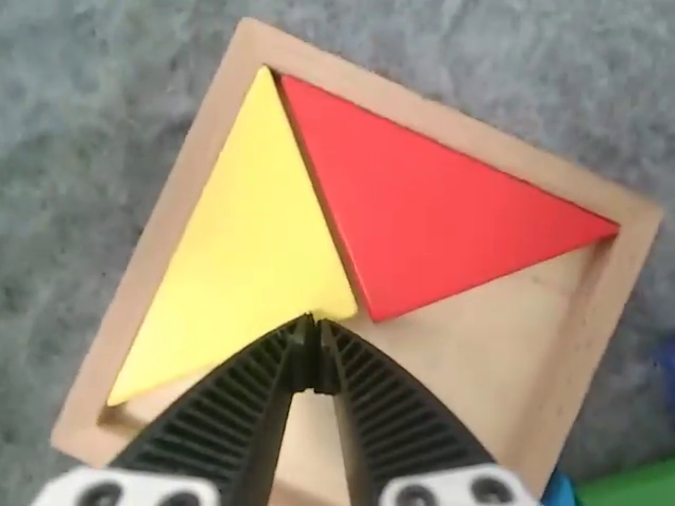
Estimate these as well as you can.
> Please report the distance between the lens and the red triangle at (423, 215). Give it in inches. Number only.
4.8
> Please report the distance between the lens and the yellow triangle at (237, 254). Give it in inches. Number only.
4.8
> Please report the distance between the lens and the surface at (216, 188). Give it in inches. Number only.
4.8
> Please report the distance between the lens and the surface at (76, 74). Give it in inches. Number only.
5.1
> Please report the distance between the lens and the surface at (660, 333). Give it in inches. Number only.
5.2
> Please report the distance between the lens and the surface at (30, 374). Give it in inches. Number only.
5.1
